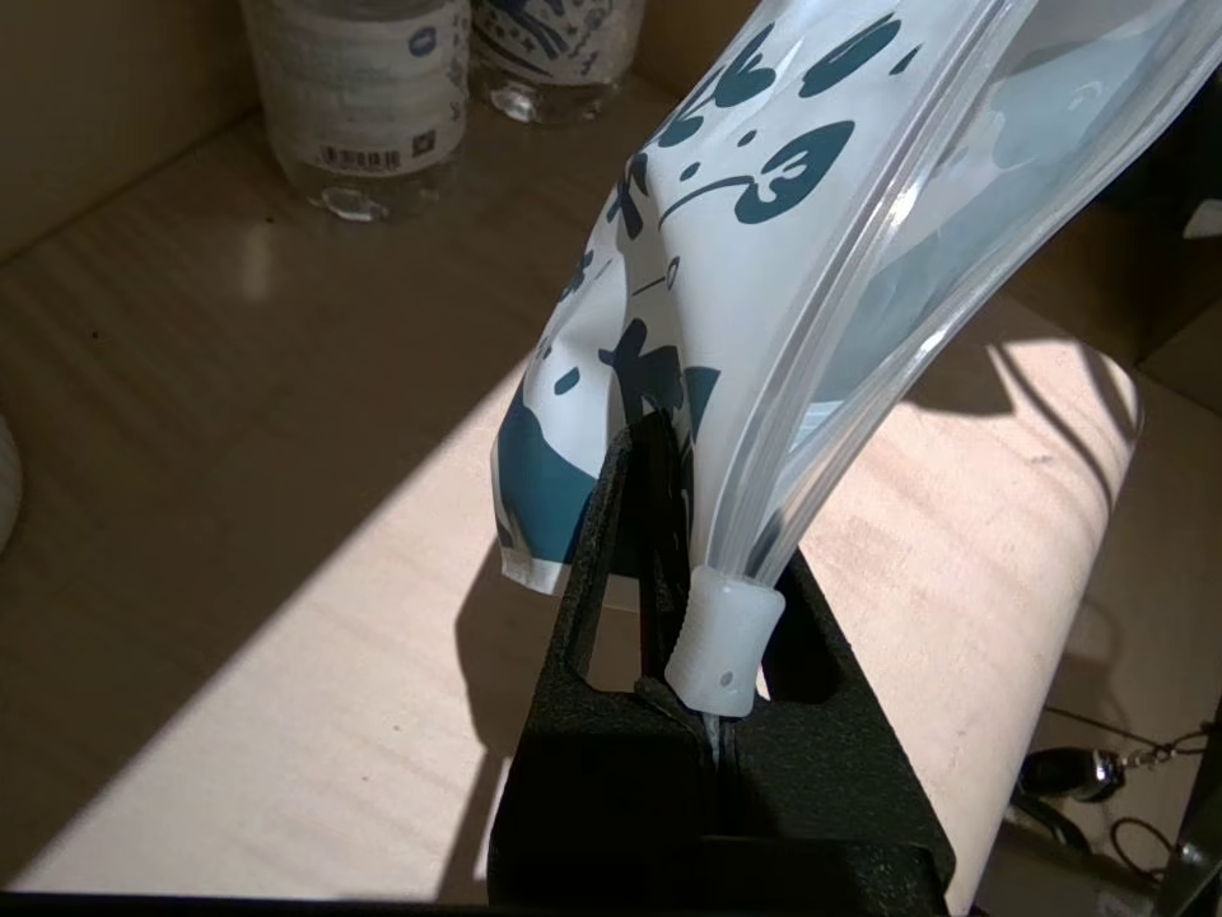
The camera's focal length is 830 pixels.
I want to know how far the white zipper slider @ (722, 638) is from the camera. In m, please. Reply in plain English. The white zipper slider @ (722, 638) is at a depth of 0.09 meters.
